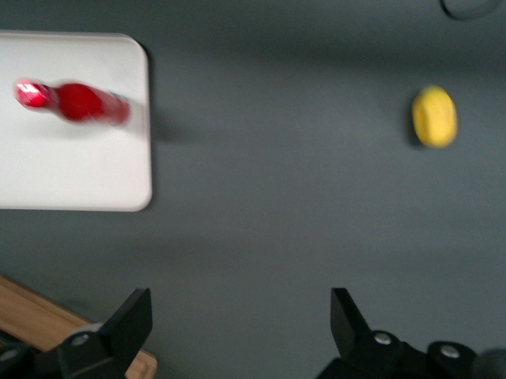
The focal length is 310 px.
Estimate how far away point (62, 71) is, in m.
0.464
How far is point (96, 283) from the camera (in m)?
0.522
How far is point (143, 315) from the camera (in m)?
0.130
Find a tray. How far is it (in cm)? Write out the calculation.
Position in the image: (71, 166)
Edge pixels: (76, 34), (76, 210)
Size in pixels = 210 - 34 = 176 px
True size ≈ 27.4 cm
Depth = focal length * true size / size in pixels = 310 * 27.4 / 176 = 48.3 cm
